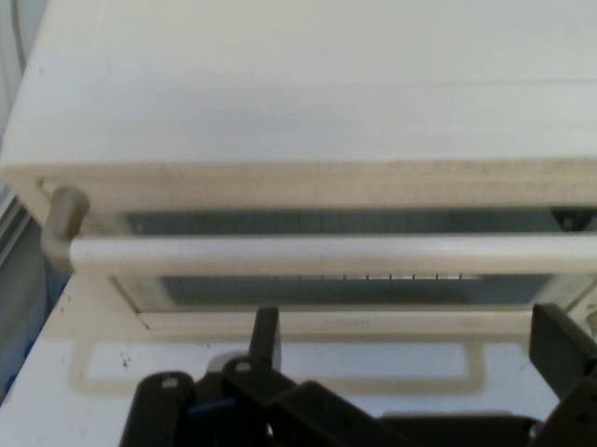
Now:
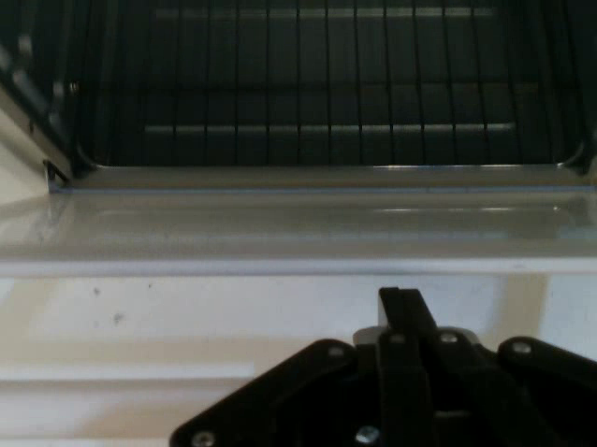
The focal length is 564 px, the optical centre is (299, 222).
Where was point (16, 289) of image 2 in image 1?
[105, 395]
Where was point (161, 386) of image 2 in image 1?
out of view
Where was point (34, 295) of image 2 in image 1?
[118, 400]
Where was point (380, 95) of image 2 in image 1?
hidden
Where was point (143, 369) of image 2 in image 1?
out of view
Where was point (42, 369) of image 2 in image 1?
out of view
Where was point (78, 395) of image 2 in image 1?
out of view
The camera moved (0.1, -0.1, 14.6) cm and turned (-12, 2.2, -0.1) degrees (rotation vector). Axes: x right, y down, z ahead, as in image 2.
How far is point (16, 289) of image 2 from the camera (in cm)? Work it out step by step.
Same point in image 1: (105, 395)
Lens distortion: small
Without the rotation = (105, 395) rotated by (12, -2.2, 0.1) degrees = (89, 273)
Shift in x = 89 - 16 = 73 px
Pixels from centre = 89 - 299 = -210 px
Depth = (focal length * move right - pixels from centre * move ahead) / shift = (564 * 0.1 - (-210) * 14.6) / 73 = (56.4 - (-3066)) / 73 = 3122.4 / 73 = 42.8 cm
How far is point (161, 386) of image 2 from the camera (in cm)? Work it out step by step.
Same point in image 1: out of view, so can't triangulate
Depth by eye: about 41.0 cm
